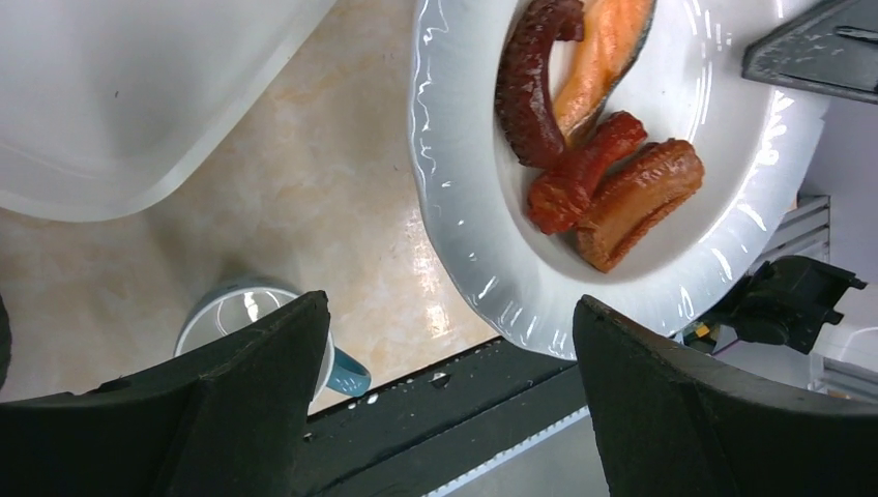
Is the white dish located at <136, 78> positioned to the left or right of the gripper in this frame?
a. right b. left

b. left

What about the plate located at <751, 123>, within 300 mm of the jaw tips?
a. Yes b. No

a. Yes

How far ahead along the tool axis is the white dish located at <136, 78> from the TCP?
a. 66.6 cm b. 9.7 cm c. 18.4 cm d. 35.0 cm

c. 18.4 cm

